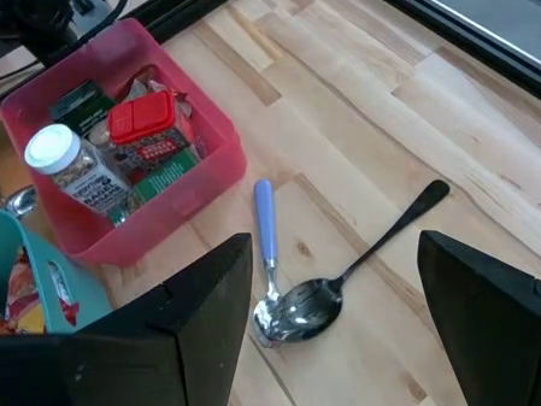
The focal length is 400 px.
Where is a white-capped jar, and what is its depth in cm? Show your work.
Pixel: (60, 154)
Edges: (61, 190), (94, 146)
Apparent span = √((94 - 61)² + (190 - 146)²) = 55 px
Real span ≈ 4.9 cm
Distance = focal length × real span / apparent span = 400 × 4.9 / 55 = 35.6 cm
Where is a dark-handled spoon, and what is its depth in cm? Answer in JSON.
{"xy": [304, 311], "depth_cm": 32.3}
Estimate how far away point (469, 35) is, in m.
0.433
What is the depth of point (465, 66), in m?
0.429
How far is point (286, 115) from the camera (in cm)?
44.7
